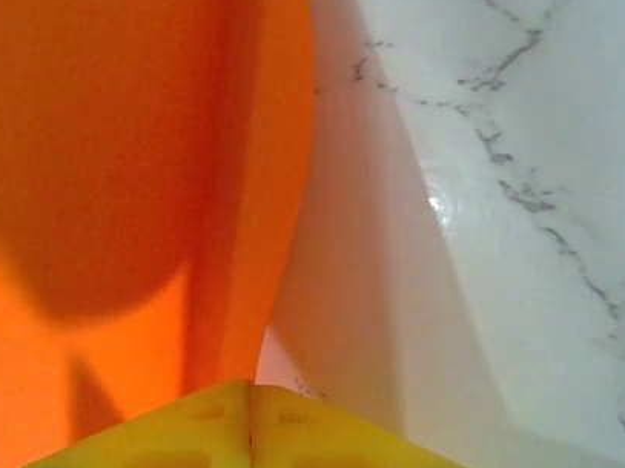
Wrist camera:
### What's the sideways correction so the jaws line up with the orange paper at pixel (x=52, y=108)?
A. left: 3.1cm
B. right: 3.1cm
A. left: 3.1cm

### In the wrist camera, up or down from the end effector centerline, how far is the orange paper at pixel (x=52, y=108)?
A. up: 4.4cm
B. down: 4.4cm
A. up: 4.4cm

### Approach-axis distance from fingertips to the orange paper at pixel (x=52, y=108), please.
1.9cm

